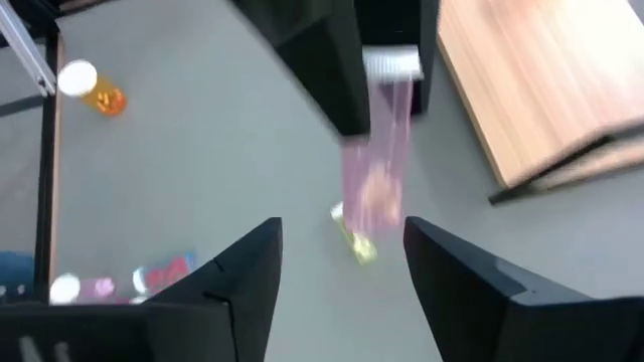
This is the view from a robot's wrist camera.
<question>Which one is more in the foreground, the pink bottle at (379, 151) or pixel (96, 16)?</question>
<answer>The pink bottle at (379, 151).</answer>
